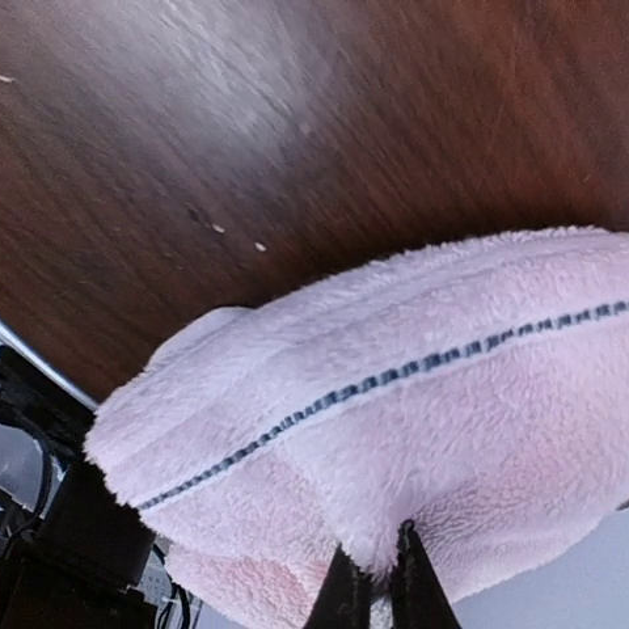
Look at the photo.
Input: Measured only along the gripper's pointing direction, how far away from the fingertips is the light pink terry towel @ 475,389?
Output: Approx. 0.8 centimeters
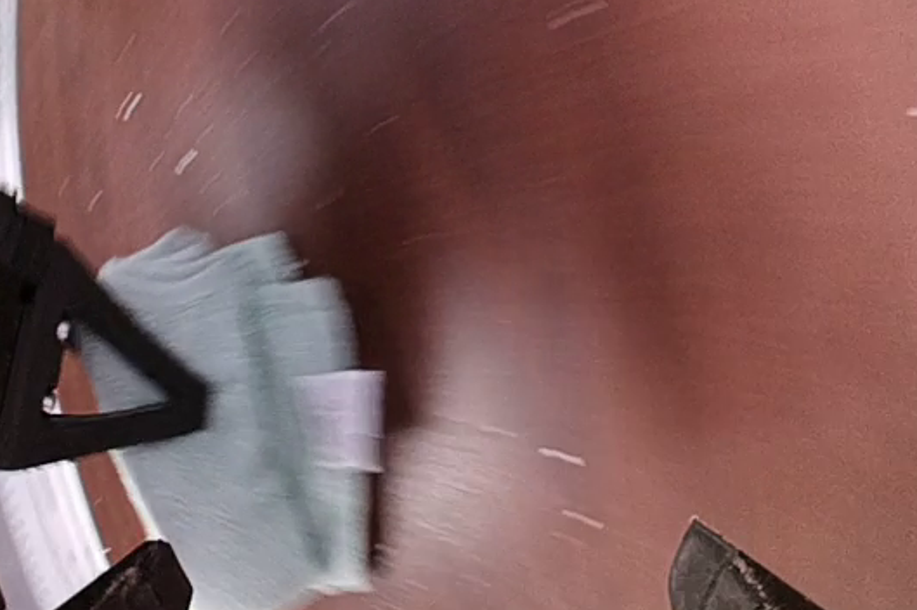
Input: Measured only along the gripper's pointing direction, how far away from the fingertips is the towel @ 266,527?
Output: Approx. 6.8 centimeters
